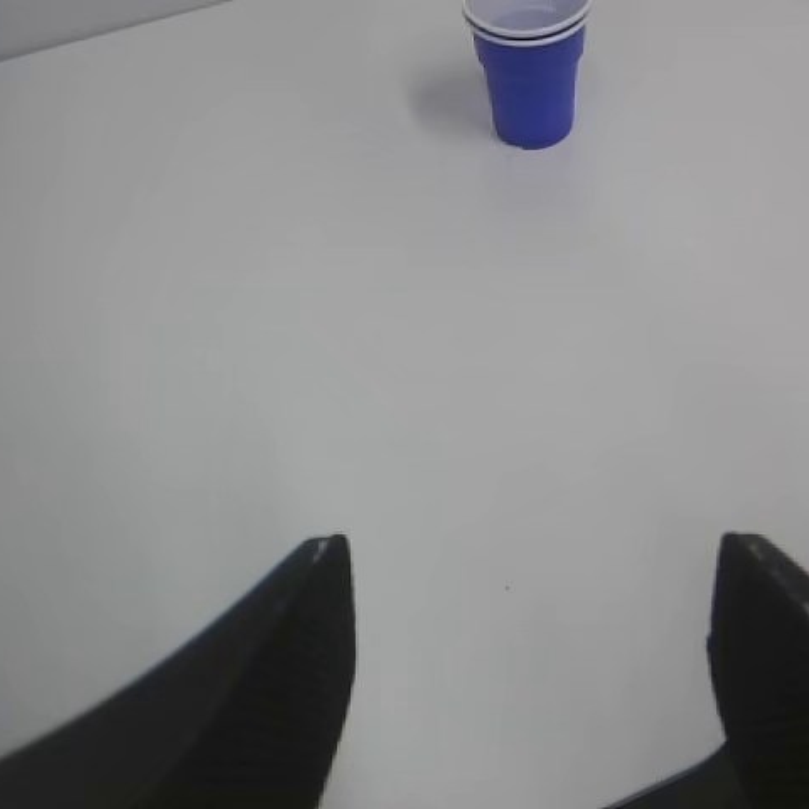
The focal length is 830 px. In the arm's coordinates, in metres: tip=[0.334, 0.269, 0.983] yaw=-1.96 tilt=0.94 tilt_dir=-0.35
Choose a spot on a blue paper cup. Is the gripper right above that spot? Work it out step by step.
Blue paper cup: at (531, 76)
Spot straight below the gripper: (549, 794)
Gap right in the image ≈ -0.005 m
Gap up in the image ≈ 0.357 m
Image right, in the arm's axes = (cos(yaw), sin(yaw)) = (cos(-1.96), sin(-1.96)) = (-0.379, -0.925)
Image up, in the arm's axes = (-sin(yaw), cos(yaw)) = (0.925, -0.379)
Move = gap right × image right + gap up × image up = -0.005 × (-0.379, -0.925) + 0.357 × (0.925, -0.379) = (0.332, -0.131) m
New position = tip + move = (0.334, 0.269) + (0.332, -0.131) = (0.666, 0.138) m
Distance to move = √(0.332² + (-0.131)²) = 0.357 m
Lined up (within 0.02 m)? 0.357 ≥ 0.02, so no
